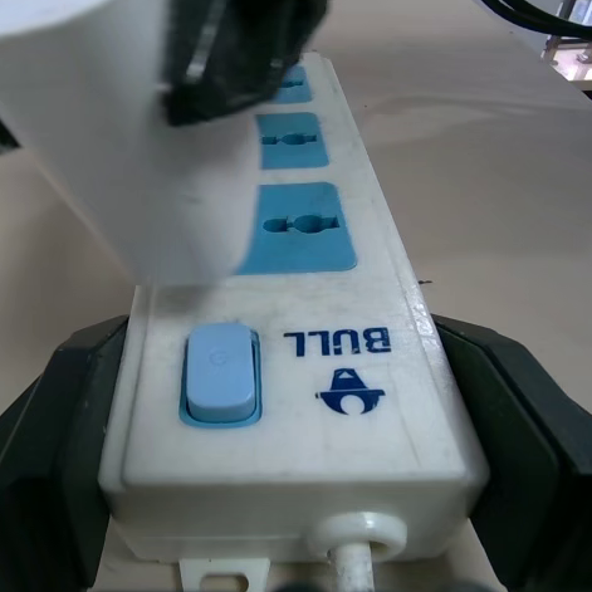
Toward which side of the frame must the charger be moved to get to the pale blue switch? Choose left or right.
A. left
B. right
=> B. right
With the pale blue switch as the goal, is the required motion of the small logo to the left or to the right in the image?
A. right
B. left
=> B. left
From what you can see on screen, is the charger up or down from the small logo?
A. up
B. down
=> A. up
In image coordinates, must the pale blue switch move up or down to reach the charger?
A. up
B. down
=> A. up
